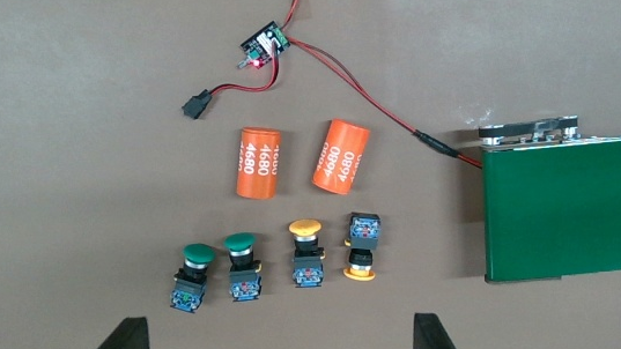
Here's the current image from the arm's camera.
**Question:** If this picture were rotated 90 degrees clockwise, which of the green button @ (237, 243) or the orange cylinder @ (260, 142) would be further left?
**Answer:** The green button.

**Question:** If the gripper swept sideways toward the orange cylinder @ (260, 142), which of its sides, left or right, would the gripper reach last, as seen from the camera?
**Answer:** Left.

